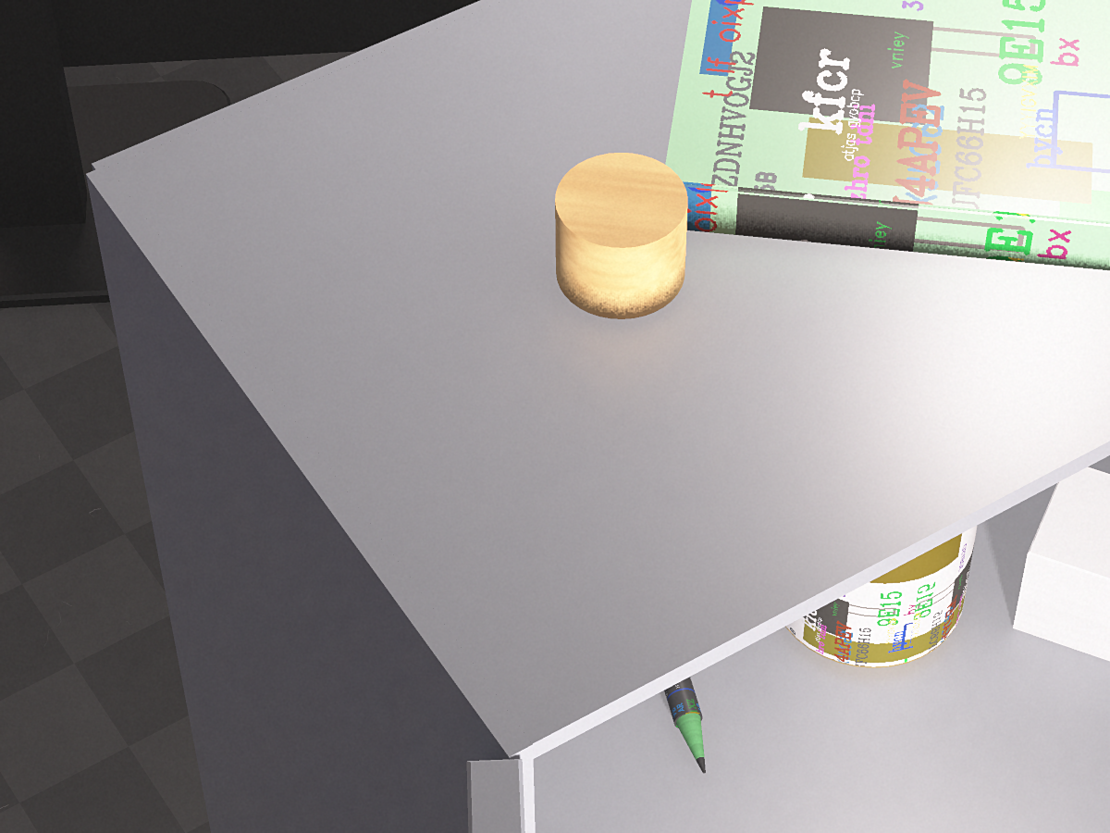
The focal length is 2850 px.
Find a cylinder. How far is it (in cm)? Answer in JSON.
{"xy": [621, 235], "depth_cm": 79.2}
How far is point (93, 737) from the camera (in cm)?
141.0
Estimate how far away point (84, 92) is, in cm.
169.1
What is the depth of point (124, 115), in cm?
167.8
